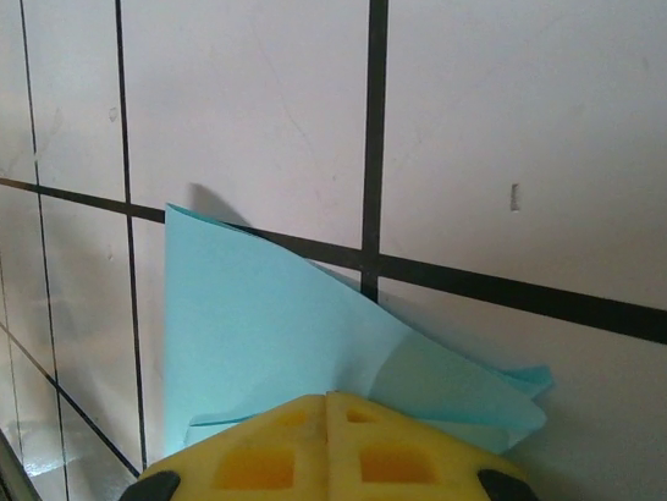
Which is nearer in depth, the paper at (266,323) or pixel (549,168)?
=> Closer: pixel (549,168)
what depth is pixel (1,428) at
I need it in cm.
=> I'd estimate 36.9cm.
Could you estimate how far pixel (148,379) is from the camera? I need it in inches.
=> It's roughly 6.3in from the lens.
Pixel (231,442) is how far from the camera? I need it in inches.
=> The depth is 2.8in.
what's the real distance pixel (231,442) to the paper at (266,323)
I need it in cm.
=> ~3.5cm
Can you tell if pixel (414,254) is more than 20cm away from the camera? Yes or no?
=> no
